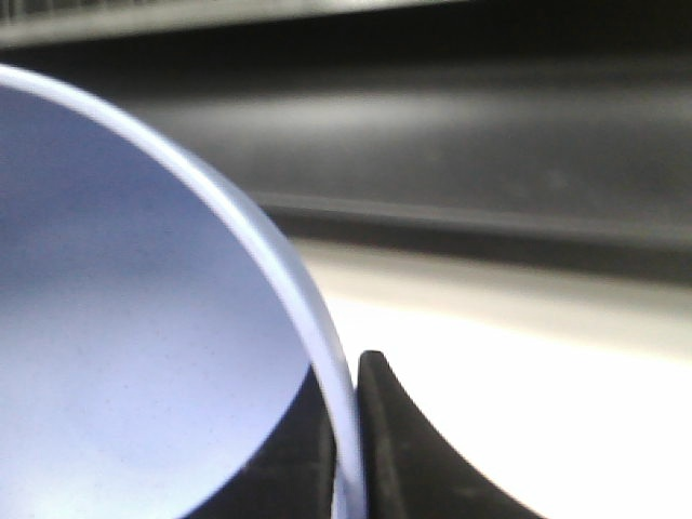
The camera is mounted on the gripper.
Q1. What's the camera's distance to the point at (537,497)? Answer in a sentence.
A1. From where the picture was taken, the point at (537,497) is about 12.8 inches away.

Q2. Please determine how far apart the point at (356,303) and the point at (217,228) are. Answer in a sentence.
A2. Between the point at (356,303) and the point at (217,228), the distance is 9.4 inches.

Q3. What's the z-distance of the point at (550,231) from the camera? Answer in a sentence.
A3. The photo places the point at (550,231) at a depth of 9.6 inches.

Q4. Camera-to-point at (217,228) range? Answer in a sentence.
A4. The estimated depth of the point at (217,228) from the camera is 4.9 inches.

